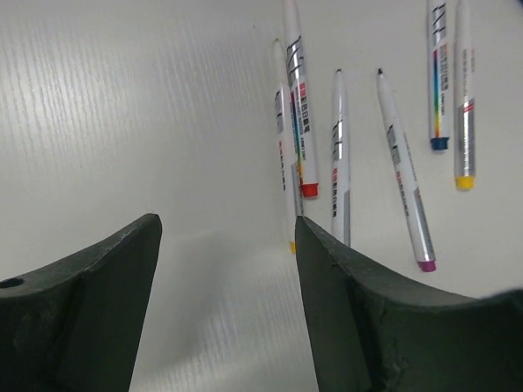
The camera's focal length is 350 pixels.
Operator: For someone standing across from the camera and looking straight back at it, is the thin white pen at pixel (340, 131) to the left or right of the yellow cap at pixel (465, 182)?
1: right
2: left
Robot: 1
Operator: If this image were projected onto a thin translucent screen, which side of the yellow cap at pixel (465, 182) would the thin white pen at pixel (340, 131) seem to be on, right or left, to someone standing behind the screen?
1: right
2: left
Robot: 1
